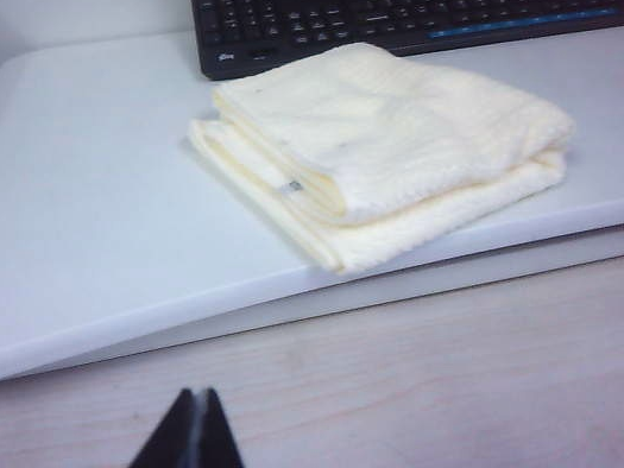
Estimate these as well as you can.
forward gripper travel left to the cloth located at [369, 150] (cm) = 19.6
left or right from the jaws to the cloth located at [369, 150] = right
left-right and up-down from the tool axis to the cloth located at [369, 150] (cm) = 6.9 right; 4.4 down
